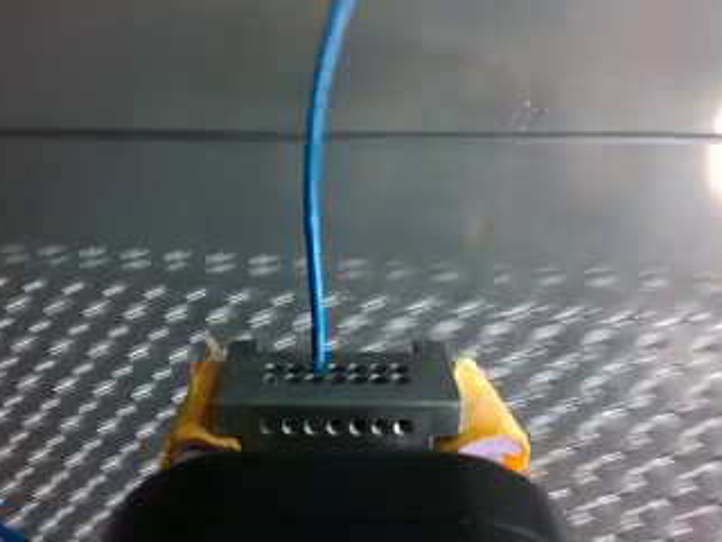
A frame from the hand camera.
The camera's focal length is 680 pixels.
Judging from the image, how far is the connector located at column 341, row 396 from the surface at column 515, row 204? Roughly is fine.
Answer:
Approx. 182 mm
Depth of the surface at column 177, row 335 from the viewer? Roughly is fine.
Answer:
Approx. 307 mm
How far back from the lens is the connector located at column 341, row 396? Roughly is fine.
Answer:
Approx. 109 mm
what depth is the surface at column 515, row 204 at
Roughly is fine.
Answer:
Approx. 273 mm
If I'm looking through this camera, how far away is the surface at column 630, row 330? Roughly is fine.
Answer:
Approx. 278 mm
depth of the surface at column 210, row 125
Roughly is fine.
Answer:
Approx. 283 mm
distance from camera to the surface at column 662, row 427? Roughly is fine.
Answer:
Approx. 285 mm
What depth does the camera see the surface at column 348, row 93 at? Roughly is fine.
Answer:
Approx. 272 mm
